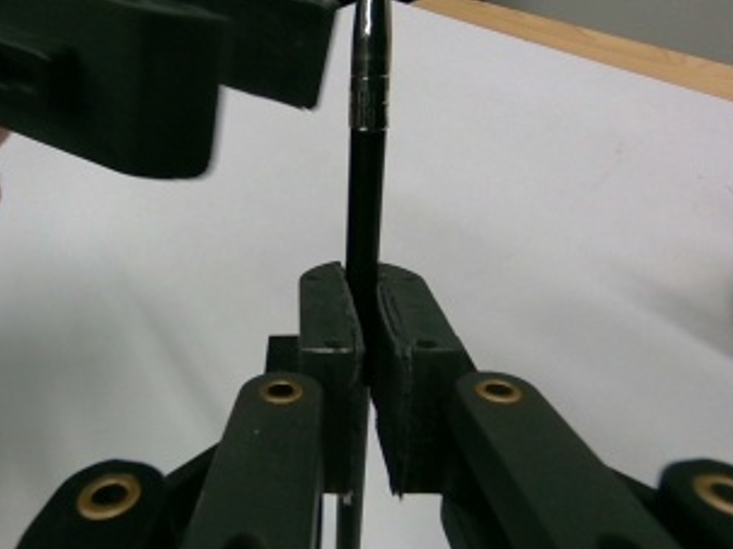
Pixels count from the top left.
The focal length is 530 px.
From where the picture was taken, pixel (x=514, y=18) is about 55.8 cm away.
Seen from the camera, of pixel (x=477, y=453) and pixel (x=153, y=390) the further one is pixel (x=153, y=390).
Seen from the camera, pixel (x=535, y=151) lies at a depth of 35.0 cm.
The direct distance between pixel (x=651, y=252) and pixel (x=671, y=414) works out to 9.5 cm.
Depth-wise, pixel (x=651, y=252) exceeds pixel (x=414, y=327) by 19.6 cm.
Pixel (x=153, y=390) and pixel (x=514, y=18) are 51.8 cm apart.
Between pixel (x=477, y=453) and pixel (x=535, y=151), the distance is 31.7 cm.
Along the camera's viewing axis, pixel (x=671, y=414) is 21.6 cm out.
